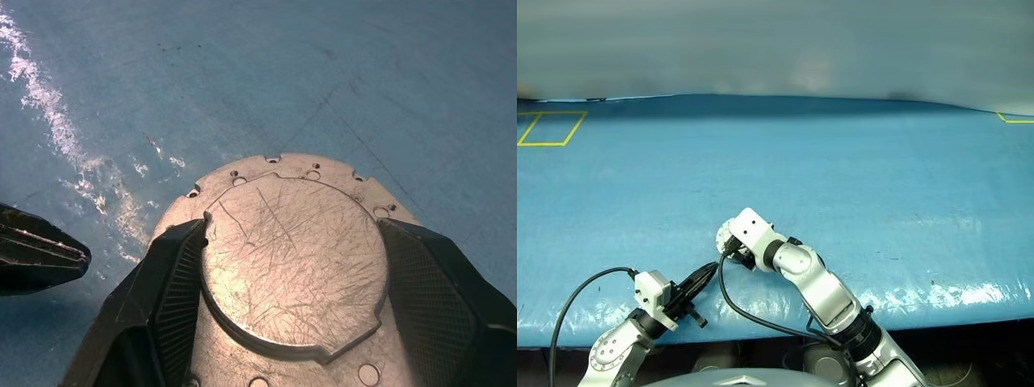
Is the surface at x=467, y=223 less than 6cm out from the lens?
No.
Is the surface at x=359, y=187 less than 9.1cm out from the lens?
No.
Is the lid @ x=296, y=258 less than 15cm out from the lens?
Yes.
